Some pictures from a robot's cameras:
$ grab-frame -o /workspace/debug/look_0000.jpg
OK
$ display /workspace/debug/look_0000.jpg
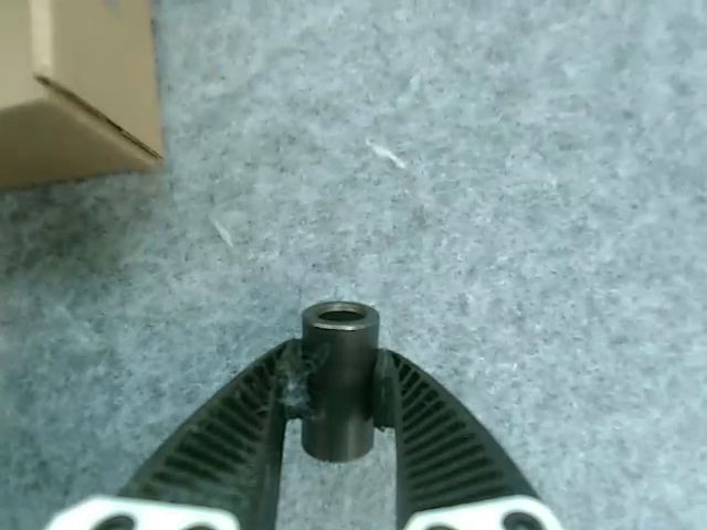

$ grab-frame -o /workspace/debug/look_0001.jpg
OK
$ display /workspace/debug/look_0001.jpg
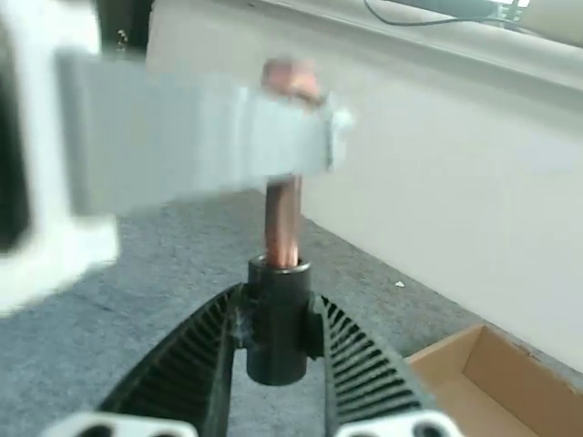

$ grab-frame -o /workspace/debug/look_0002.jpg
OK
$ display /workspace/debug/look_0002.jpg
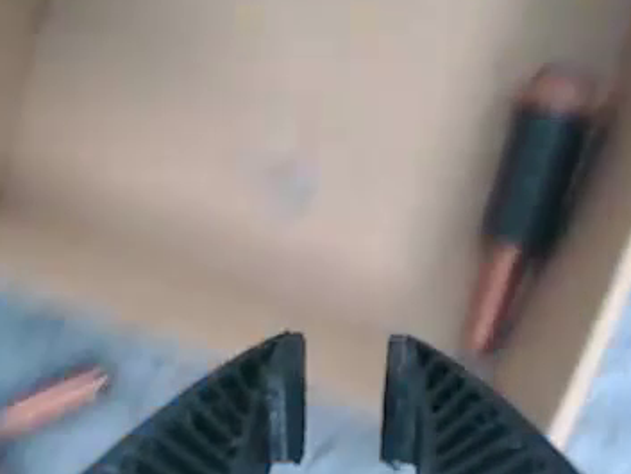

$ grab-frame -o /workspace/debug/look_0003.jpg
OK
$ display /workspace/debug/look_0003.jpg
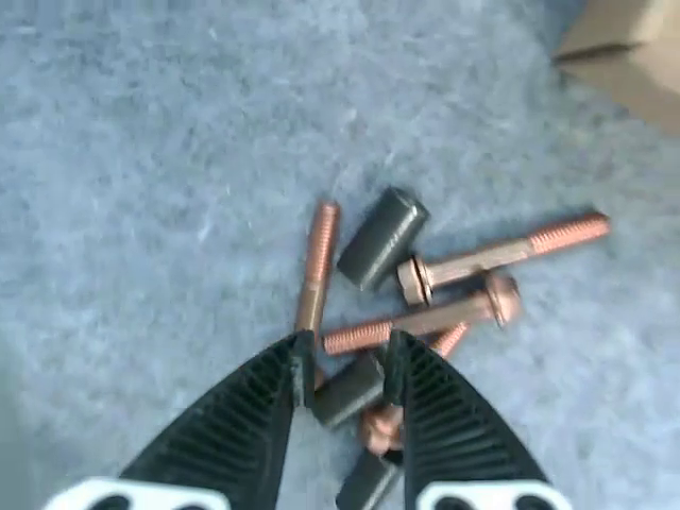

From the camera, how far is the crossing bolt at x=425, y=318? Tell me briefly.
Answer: Roughly 6.6 inches.
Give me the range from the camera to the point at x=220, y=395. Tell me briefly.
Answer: Approximately 3.9 inches.
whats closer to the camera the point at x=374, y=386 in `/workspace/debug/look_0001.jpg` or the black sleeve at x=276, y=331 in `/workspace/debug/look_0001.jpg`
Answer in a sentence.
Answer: It's the point at x=374, y=386 in `/workspace/debug/look_0001.jpg`.
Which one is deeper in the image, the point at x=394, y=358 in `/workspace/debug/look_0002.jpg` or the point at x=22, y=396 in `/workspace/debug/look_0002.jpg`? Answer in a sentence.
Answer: That would be the point at x=22, y=396 in `/workspace/debug/look_0002.jpg`.
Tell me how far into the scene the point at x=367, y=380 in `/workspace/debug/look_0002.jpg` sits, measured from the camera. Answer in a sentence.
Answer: It's about 7.2 inches away.
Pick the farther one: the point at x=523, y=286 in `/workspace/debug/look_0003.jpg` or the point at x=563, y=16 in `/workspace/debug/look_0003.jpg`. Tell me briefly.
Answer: The point at x=523, y=286 in `/workspace/debug/look_0003.jpg`, by depth.
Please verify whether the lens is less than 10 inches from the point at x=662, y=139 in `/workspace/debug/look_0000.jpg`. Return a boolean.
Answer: True
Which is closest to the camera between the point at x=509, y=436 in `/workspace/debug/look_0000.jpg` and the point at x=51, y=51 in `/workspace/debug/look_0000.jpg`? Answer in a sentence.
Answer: The point at x=51, y=51 in `/workspace/debug/look_0000.jpg` is nearer the lens.
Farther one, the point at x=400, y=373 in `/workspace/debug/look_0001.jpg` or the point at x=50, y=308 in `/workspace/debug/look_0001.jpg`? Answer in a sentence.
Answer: The point at x=50, y=308 in `/workspace/debug/look_0001.jpg` is deeper.
